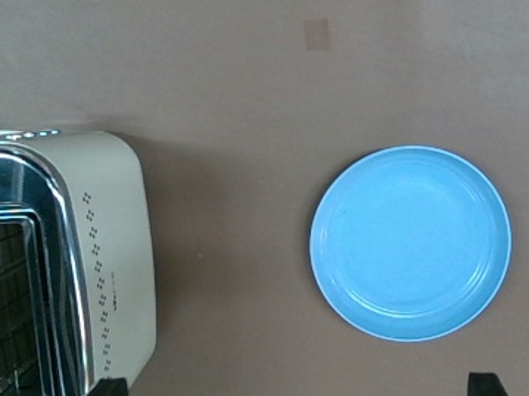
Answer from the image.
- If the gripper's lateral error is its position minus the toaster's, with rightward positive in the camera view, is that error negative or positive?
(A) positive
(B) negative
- A
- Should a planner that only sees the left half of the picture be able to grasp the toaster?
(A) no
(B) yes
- B
